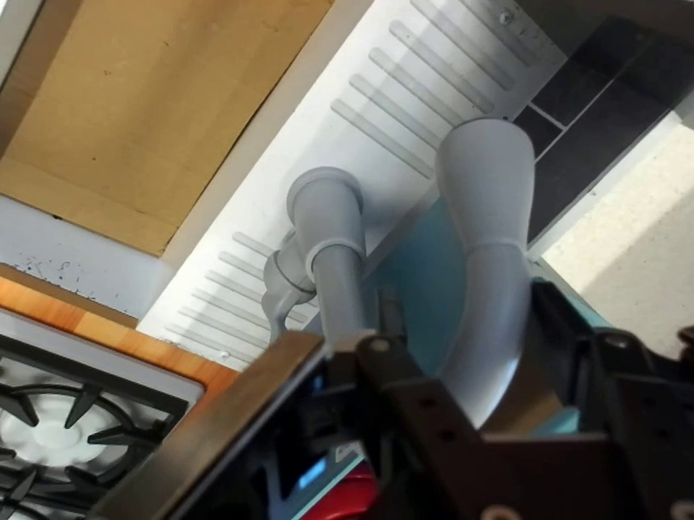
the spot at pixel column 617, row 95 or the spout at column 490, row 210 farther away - The spot at pixel column 617, row 95
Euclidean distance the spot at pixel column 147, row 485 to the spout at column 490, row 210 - 13.2 cm
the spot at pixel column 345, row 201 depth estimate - 31.7 cm
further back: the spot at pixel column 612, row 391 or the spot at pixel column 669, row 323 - The spot at pixel column 669, row 323
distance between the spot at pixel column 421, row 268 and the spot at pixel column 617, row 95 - 13.5 cm
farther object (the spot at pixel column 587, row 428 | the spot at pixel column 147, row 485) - The spot at pixel column 587, row 428
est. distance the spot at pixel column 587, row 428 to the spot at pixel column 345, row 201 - 22.1 cm
